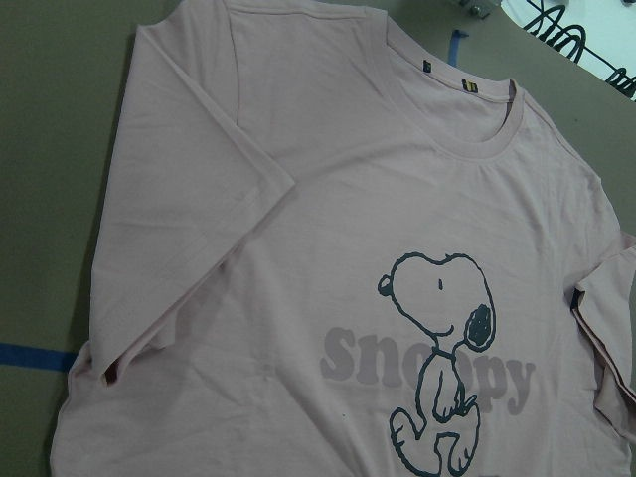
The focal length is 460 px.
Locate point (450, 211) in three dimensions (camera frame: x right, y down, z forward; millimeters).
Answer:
(113, -26, 397)

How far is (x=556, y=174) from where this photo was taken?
480mm

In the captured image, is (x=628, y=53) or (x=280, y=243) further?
(x=628, y=53)

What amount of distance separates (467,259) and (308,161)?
0.164m

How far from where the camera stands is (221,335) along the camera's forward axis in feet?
0.927

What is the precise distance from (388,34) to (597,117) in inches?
11.98

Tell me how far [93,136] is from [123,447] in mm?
176

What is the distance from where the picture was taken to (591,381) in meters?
0.441

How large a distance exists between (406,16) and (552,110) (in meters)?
0.201

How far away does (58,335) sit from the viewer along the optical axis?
243mm

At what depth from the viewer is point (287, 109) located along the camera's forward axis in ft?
1.112

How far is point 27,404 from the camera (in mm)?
231

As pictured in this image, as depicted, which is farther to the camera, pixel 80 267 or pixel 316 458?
pixel 316 458

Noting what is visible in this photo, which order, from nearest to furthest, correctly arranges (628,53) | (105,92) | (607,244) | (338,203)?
(105,92), (338,203), (607,244), (628,53)

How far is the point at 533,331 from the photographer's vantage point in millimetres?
416

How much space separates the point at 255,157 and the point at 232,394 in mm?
155

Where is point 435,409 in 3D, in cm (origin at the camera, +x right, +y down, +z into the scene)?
(8.8, 12.7, 34.8)

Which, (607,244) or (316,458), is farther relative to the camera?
(607,244)

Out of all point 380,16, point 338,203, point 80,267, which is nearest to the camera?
point 80,267

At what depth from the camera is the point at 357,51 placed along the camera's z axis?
1.252 feet

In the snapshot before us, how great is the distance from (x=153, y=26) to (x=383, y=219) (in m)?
0.209

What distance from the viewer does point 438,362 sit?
0.358 m

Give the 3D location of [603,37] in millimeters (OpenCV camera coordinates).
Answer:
(493, -353, 794)
